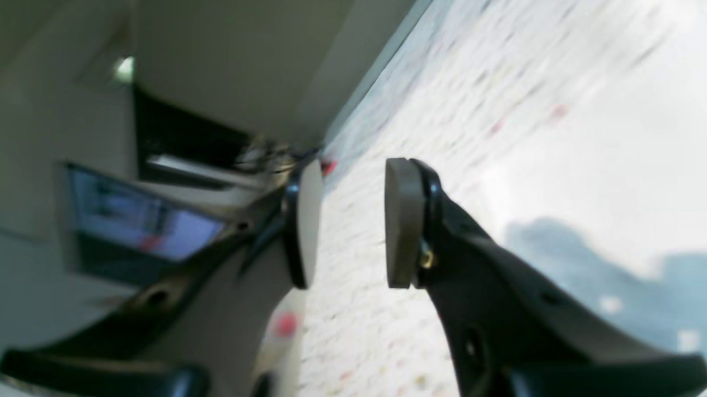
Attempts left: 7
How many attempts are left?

7 attempts

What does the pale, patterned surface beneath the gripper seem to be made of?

Fabric, by the look of it

Estimate the distance between the camera and the point at pixel x=137, y=221. [meters] Reply in plain English.

In this image, the depth of the point at pixel x=137, y=221 is roughly 0.894 m.

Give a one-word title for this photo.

Gripper

Say whether the table cover at pixel x=355, y=310 is located less than 0.2 m from the camera that shot this. Write 1 for yes and 0 for no.

0

Which is further into the scene, point x=524, y=79 or point x=317, y=33? Reply in plain English.

Comparing how far point x=524, y=79 and point x=317, y=33 are from the camera, the farther is point x=317, y=33.

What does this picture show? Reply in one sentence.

A tilted view of a two-fingered gripper open over a pale surface with a small coloured pattern, with a blurry dark-framed bluish panel in the background.

